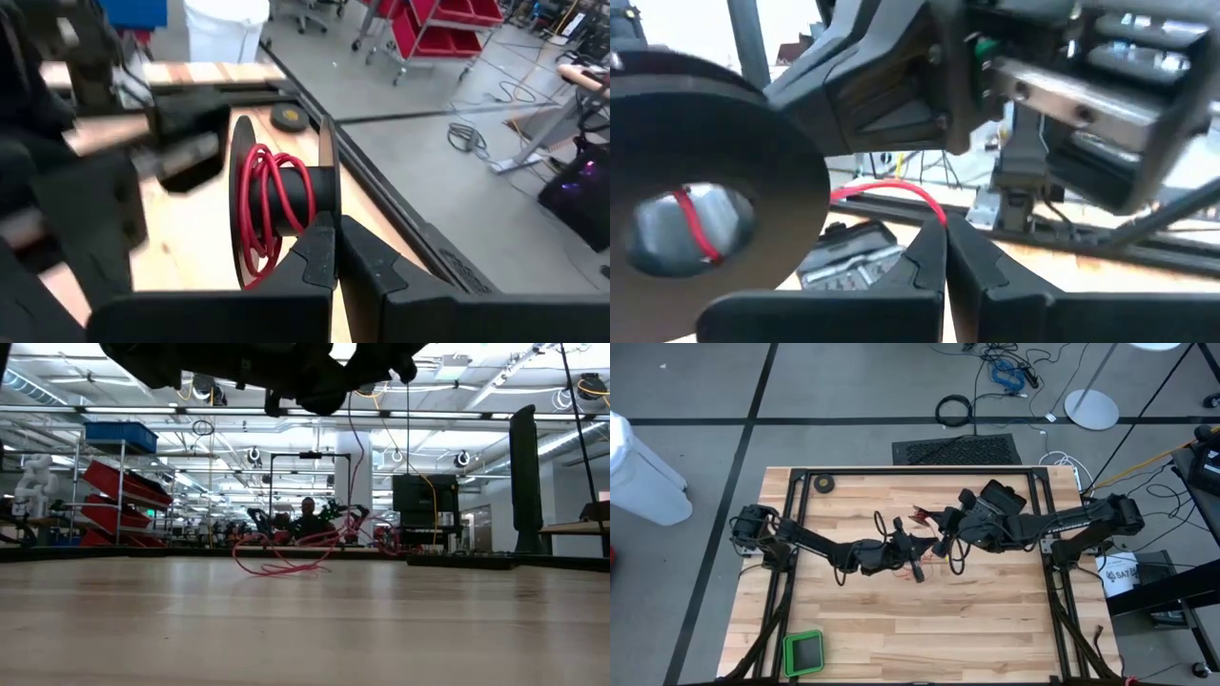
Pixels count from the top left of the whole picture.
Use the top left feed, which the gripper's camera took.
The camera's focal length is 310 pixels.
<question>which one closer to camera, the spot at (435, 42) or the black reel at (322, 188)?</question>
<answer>The black reel at (322, 188).</answer>
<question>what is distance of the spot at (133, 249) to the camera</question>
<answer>13.8 cm.</answer>
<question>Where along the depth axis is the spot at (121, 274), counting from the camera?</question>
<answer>10.3 cm.</answer>
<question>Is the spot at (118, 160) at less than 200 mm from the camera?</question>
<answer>Yep.</answer>
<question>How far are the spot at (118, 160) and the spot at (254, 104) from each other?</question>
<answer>52.9 cm.</answer>
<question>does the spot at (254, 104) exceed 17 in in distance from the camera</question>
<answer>Yep.</answer>
